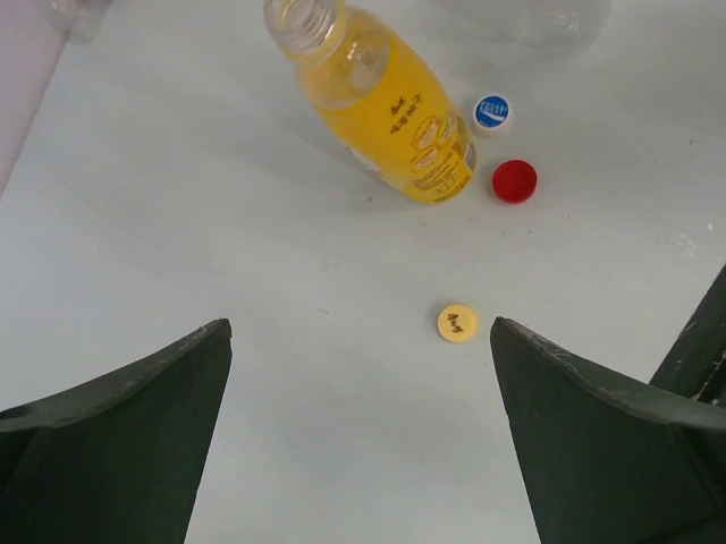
(1) How does the red cap seen at (515, 176) compare with the yellow bottle in distance from the camera? Answer farther or closer.
Solution: Farther
(2) Horizontal direction for moving the yellow bottle to the red cap seen at (515, 176)? (left/right)
Solution: Right
(3) To reach where the yellow bottle sits, must the yellow cap seen at (457, 317) move closer to the camera or farther from the camera?
Solution: Closer
(4) Is the yellow cap seen at (457, 317) narrow enough to fit between the fingers when they open to 6 centimeters? Yes or no?
Solution: Yes
